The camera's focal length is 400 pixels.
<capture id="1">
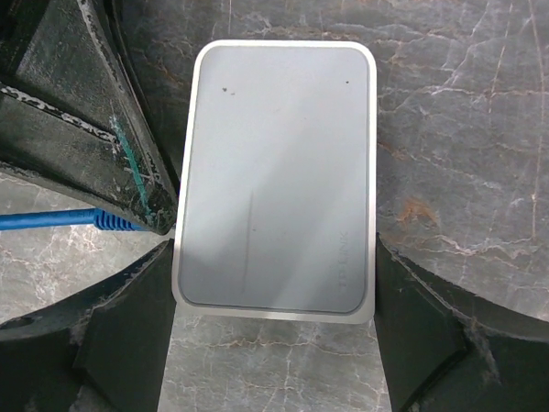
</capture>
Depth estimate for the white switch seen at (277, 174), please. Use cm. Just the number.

14.0

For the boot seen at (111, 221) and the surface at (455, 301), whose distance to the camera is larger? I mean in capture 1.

boot seen at (111, 221)

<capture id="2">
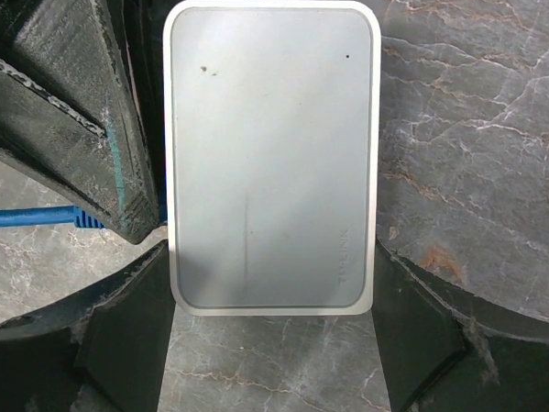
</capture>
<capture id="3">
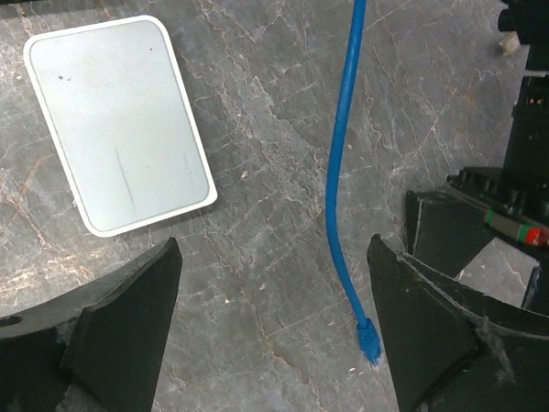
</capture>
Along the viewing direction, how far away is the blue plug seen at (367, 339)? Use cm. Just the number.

28.0

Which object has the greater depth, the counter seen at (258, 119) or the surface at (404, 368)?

counter seen at (258, 119)

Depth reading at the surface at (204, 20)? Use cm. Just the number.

23.1

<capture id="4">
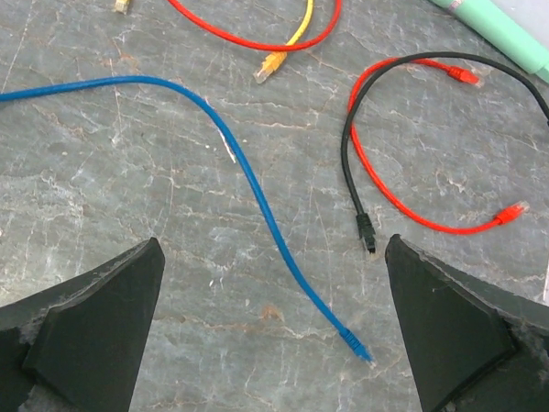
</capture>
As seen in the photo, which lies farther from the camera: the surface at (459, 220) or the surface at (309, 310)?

surface at (459, 220)

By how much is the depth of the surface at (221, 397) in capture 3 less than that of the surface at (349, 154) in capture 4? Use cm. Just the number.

13.8

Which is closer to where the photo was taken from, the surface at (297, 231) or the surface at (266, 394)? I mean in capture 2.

surface at (297, 231)

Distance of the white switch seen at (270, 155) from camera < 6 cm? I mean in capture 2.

No

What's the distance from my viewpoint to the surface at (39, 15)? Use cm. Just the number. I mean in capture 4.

34.6

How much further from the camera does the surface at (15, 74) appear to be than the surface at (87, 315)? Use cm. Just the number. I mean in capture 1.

4.5

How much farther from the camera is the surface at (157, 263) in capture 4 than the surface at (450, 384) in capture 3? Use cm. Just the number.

6.2

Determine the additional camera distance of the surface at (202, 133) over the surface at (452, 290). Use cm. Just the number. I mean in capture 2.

3.3

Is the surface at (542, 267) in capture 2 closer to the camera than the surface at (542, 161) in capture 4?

Yes

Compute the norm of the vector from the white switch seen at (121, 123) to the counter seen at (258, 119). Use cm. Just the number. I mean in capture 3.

8.2

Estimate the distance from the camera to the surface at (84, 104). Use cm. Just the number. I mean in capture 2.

12.0

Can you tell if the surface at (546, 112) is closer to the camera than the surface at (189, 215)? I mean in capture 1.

No

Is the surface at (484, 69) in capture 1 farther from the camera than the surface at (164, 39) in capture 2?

Yes

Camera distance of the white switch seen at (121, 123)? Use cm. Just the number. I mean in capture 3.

20.2

